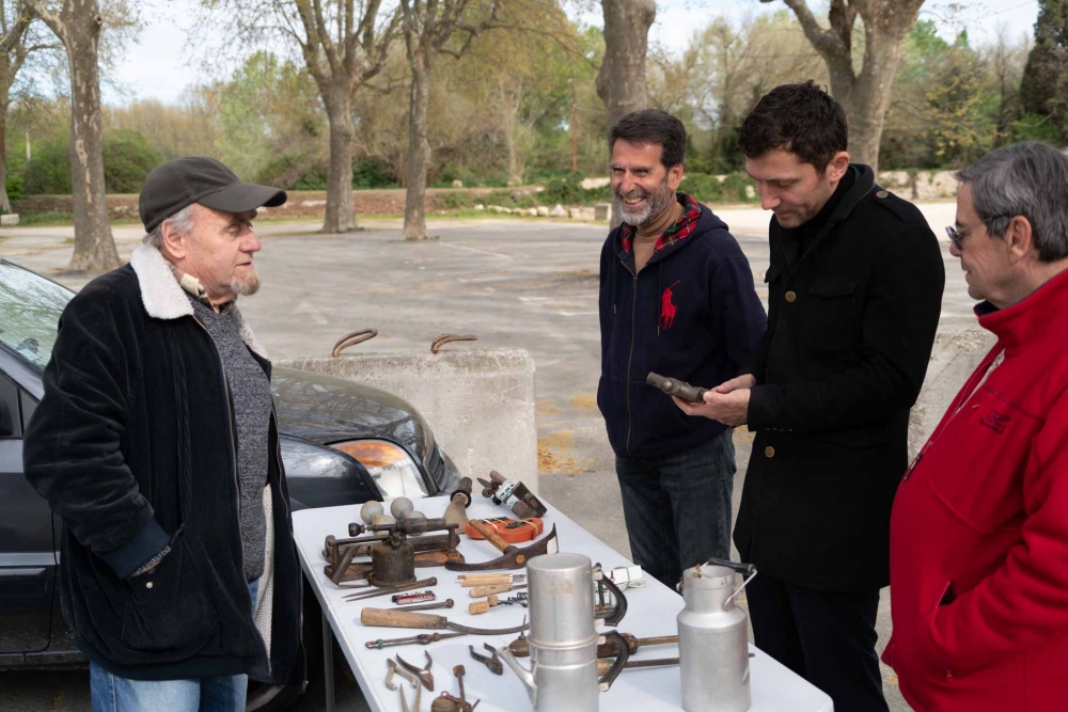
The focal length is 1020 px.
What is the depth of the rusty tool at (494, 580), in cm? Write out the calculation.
Edges: (456, 580), (525, 578)
Physical size across the line of sight ≈ 19.3 cm
Apparent size = √((525 − 456)² + (580 − 578)²) = 69 px
Depth = focal length × physical size / apparent size = 1020 × 19.3 / 69 = 285.3 cm
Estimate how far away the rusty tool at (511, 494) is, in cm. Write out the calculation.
Edges: (477, 478), (544, 515)
Physical size across the line of sight ≈ 26.0 cm
Apparent size = √((544 − 477)² + (515 − 478)²) = 77 px
Depth = focal length × physical size / apparent size = 1020 × 26.0 / 77 = 344.4 cm
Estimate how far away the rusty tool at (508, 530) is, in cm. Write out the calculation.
Edges: (464, 529), (543, 531)
Physical size across the line of sight ≈ 24.8 cm
Apparent size = √((543 − 464)² + (531 − 529)²) = 79 px
Depth = focal length × physical size / apparent size = 1020 × 24.8 / 79 = 320.2 cm
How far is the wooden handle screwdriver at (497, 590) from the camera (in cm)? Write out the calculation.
Edges: (468, 593), (525, 585)
Physical size across the line of sight ≈ 15.8 cm
Apparent size = √((525 − 468)² + (593 − 585)²) = 58 px
Depth = focal length × physical size / apparent size = 1020 × 15.8 / 58 = 277.9 cm
